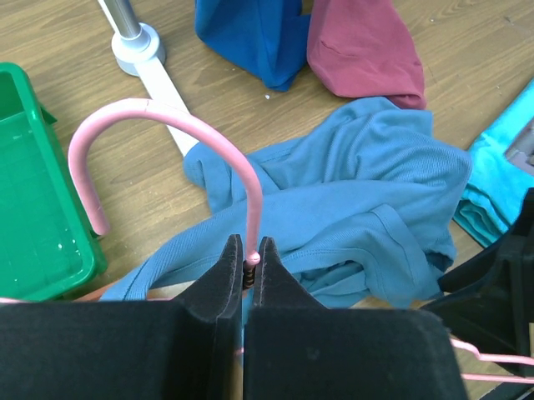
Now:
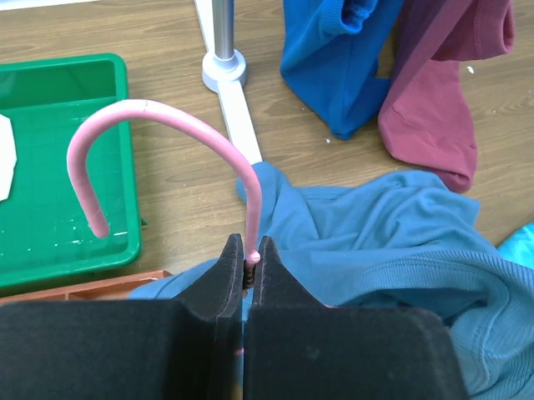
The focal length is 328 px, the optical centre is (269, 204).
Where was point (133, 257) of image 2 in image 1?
[92, 272]
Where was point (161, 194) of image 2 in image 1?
[110, 199]
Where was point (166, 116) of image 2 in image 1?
moved
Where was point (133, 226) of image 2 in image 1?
[82, 241]
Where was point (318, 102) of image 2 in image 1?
[244, 58]
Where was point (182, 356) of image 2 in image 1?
on the gripper
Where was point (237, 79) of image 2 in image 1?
[154, 56]
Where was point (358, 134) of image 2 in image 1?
[296, 81]
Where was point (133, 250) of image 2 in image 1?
[90, 265]
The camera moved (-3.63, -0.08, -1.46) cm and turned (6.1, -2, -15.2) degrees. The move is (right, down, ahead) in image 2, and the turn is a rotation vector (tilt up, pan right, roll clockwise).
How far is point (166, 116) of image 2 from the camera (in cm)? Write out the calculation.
In image 1: it moved, so can't triangulate
Depth by eye ≈ 9.1 cm
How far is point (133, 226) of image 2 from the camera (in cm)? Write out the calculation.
In image 1: (82, 241)
Lens distortion: small
Without the rotation = (82, 241) rotated by (-6.1, 2, 15.2) degrees = (87, 227)
Disparity in x = 87 − 133 = -46 px
Pixels from centre = 87 − 269 = -182 px
Depth = (focal length × move right − pixels from centre × move ahead) ÷ disparity = (328 × (-3.63) − (-182) × (-1.46)) ÷ (-46) = (-1190.64 − 265.72) ÷ (-46) = -1456.36 ÷ (-46) = 31.7 cm
